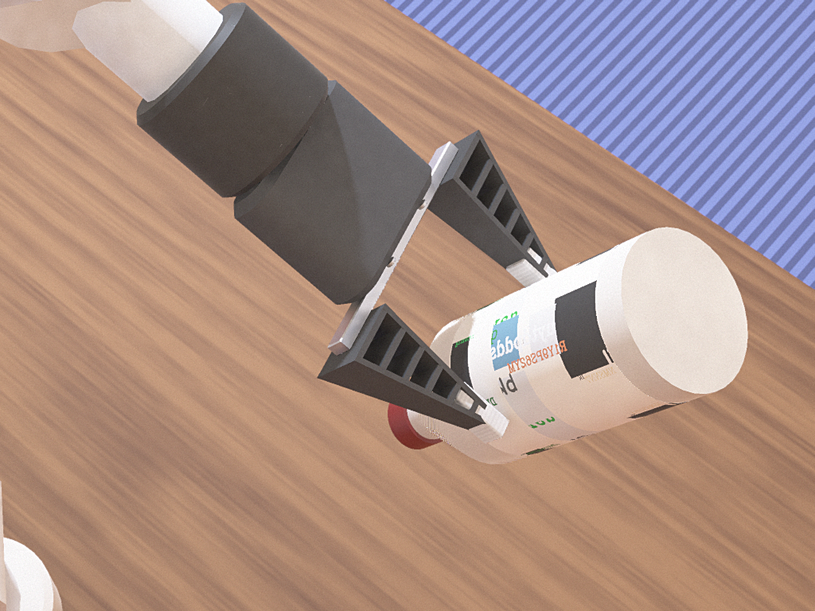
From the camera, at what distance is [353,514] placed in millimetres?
980

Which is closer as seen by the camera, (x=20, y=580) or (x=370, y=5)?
(x=20, y=580)

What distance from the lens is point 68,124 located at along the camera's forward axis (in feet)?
3.638

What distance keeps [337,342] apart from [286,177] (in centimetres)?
6.9

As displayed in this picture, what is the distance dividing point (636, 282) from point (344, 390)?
1.164 ft

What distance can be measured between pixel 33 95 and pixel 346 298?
0.470 m

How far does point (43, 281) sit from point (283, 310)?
0.146m

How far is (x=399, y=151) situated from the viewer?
0.743 metres

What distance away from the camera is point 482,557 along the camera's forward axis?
967 millimetres

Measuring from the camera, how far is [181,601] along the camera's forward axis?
0.957 m

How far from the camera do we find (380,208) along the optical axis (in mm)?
728

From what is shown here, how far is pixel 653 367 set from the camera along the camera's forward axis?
68.3 cm

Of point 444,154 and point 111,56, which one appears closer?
point 111,56

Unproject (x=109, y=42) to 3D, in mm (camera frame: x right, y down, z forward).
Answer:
(-115, -102, 684)

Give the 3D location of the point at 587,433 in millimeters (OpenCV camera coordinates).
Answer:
(76, 54, 747)

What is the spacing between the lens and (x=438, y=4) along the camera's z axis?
2.194 m

